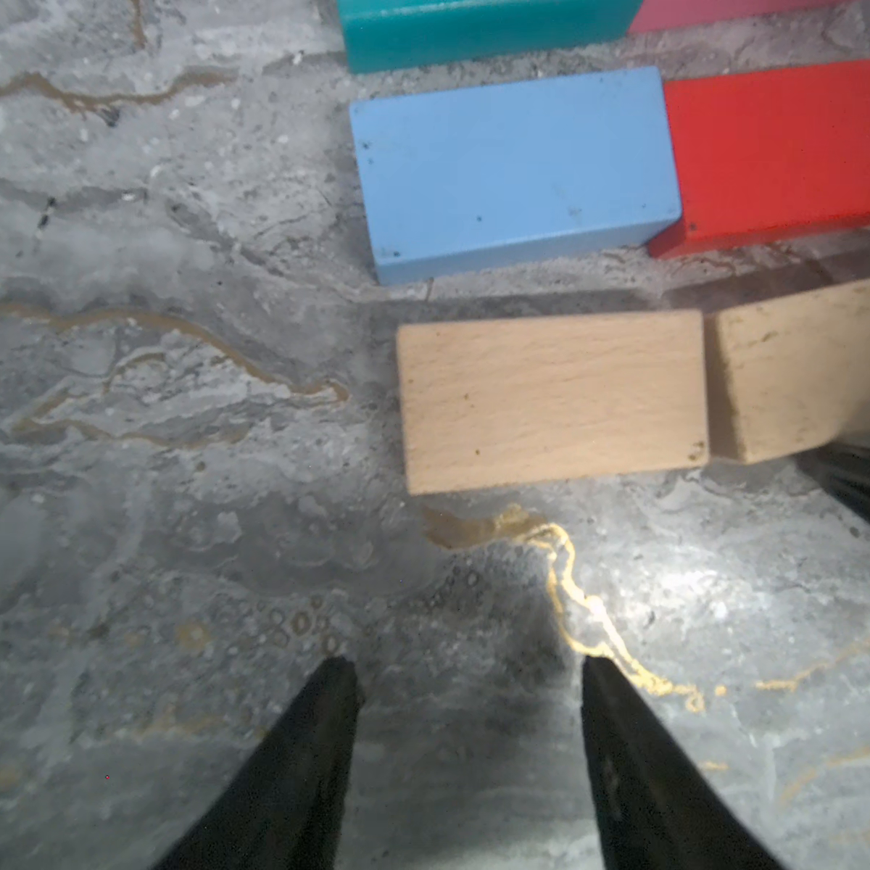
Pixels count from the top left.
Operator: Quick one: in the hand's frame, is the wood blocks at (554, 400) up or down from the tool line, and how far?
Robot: Move 1.9 inches up.
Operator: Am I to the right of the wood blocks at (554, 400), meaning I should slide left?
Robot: no
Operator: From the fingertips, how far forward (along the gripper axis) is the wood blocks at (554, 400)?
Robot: 0.8 inches from the fingertips.
